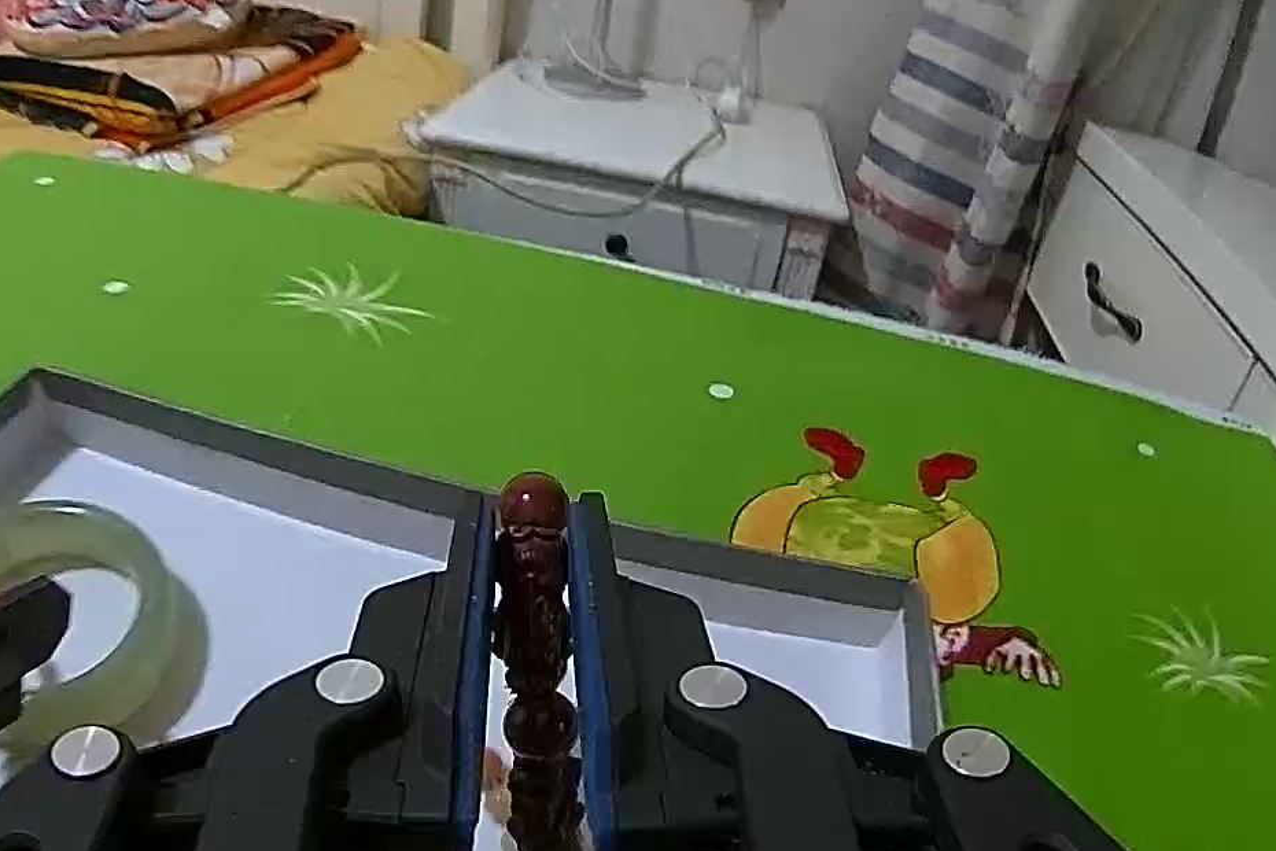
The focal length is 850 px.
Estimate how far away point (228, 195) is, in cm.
44.8
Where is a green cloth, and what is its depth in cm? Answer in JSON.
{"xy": [1220, 544], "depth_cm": 27.1}
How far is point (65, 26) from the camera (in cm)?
94.8
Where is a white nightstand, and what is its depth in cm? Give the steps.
Pixel: (755, 209)
Opposite edges: (417, 131), (847, 212)
Span in the image = sqrt((847 - 417)**2 + (212 - 131)**2) = 438 px
Actual span ~ 52.7 cm
Depth = focal length * actual span / span in the image = 850 * 52.7 / 438 = 102.3 cm
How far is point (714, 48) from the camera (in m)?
1.26
